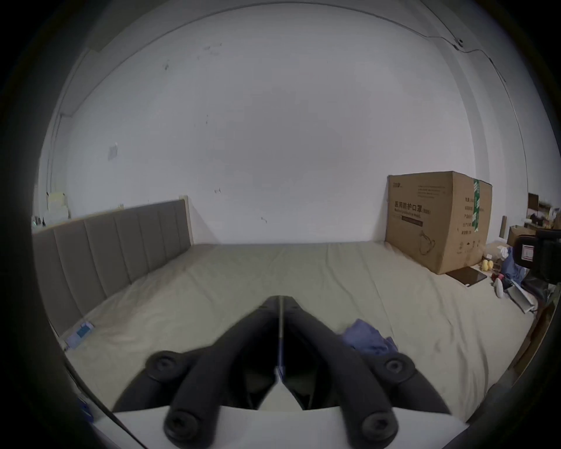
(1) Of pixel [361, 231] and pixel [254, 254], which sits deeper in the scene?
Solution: pixel [361, 231]
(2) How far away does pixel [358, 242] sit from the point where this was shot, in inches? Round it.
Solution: 43 inches
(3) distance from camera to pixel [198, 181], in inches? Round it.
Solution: 43 inches
